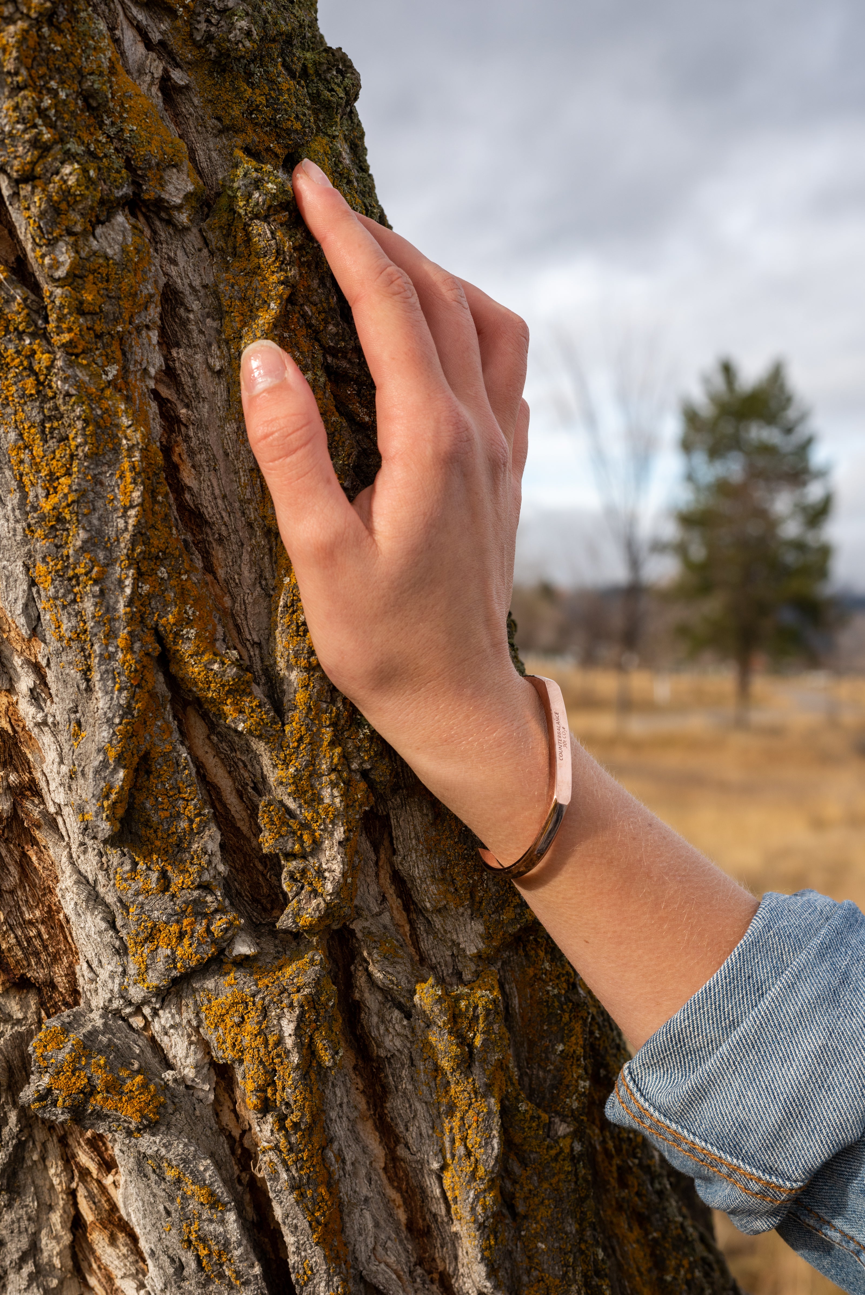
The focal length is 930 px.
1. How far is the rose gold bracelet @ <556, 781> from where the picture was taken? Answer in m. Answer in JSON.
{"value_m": 0.272}
